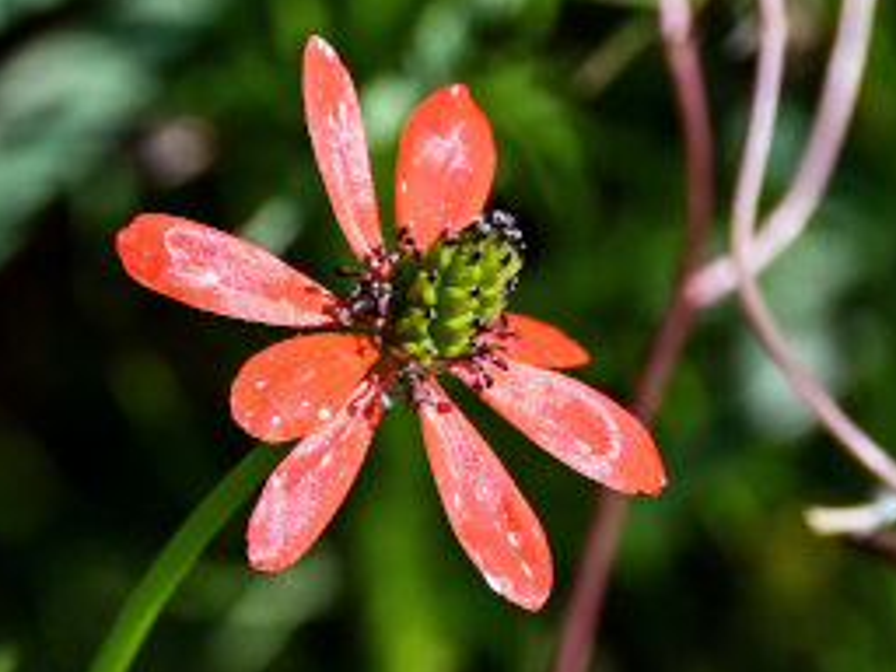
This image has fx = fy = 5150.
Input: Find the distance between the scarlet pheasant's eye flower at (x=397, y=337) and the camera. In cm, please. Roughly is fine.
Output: Roughly 20 centimeters from the viewpoint.
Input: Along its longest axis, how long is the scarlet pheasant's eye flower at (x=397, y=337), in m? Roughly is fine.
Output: I'd put the scarlet pheasant's eye flower at (x=397, y=337) at 0.02 meters.
